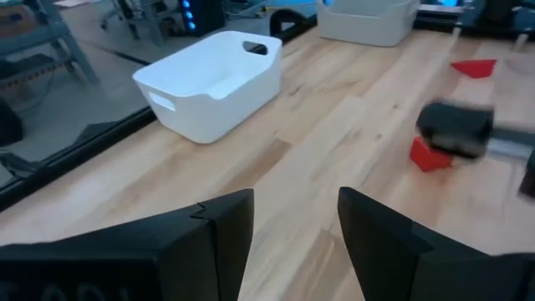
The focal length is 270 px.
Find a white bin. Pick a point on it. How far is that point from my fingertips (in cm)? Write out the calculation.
Where the fingertips would meet: at (295, 200), depth ≈ 11.0 cm
White bin: at (206, 86), depth ≈ 49.0 cm
Ahead = object depth - fingertip depth = 49.0 - 11.0 = 38.0 cm
Right of the fingertips ≈ -12.5 cm
Down from the fingertips ≈ -14.0 cm
Distance = √(ahead² + right² + down²) = √(38.0² + (-12.5)² + (-14.0)²) = 42.4 cm
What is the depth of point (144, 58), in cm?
301.5
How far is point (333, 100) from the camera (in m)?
0.43
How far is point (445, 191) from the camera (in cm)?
27.9
